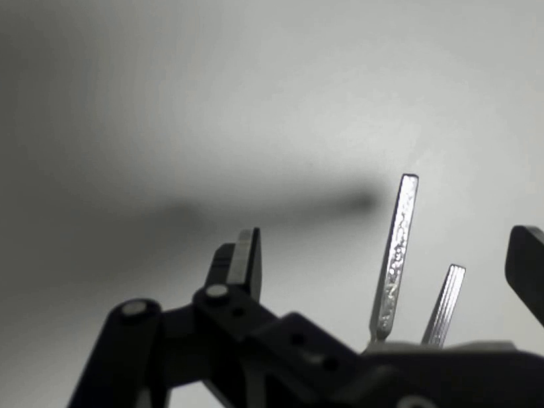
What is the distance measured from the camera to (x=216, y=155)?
7.69 inches

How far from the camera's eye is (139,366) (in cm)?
9.0

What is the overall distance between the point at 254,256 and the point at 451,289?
13.2cm

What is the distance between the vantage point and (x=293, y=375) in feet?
0.270

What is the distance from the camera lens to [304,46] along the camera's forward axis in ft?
0.633

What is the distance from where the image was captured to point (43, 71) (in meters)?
0.179

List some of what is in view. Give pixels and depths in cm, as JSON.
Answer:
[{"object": "shorter ridged handle", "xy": [446, 304], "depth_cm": 22.6}, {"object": "longer handle", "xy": [399, 253], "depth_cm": 21.7}]

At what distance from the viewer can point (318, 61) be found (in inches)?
7.67

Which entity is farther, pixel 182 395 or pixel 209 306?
pixel 182 395

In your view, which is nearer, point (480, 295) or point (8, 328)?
point (8, 328)

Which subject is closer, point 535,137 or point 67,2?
point 67,2

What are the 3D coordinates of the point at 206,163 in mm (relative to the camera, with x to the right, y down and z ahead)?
(-28, -17, 195)

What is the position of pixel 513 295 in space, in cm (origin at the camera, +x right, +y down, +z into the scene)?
(12.7, 4.8, 23.3)

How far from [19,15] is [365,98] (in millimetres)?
142

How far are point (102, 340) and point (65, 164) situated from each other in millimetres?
109

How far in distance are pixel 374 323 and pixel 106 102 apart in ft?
0.519

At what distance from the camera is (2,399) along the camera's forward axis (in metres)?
0.199

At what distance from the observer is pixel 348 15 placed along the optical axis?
0.193 m
